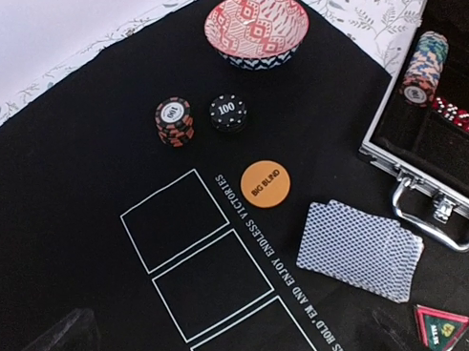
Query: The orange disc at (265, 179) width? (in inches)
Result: 1.9
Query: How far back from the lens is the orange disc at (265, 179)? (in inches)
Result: 12.6
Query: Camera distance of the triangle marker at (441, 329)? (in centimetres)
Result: 23.1
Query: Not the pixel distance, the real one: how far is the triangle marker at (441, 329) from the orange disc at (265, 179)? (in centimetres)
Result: 23.2
